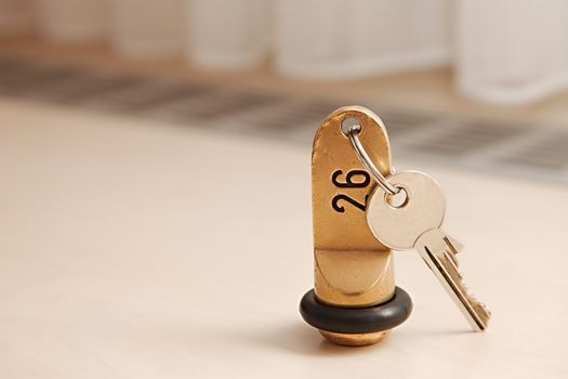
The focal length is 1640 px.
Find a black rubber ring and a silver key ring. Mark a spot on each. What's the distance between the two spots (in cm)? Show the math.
Black rubber ring: at (356, 314), depth ≈ 57.2 cm
Silver key ring: at (369, 161), depth ≈ 56.0 cm
Difference across the image ≈ 5.3 cm
Depth difference = 57.2 − 56.0 = 1.2 cm
Distance = √(difference across the image² + depth difference²) = √(5.3² + 1.2²) = 5.4 cm
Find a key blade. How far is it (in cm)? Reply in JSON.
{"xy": [451, 277], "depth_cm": 58.4}
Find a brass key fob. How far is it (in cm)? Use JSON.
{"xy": [349, 238], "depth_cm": 57.2}
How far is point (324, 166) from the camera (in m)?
0.568
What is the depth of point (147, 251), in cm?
70.4
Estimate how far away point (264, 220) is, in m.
0.746
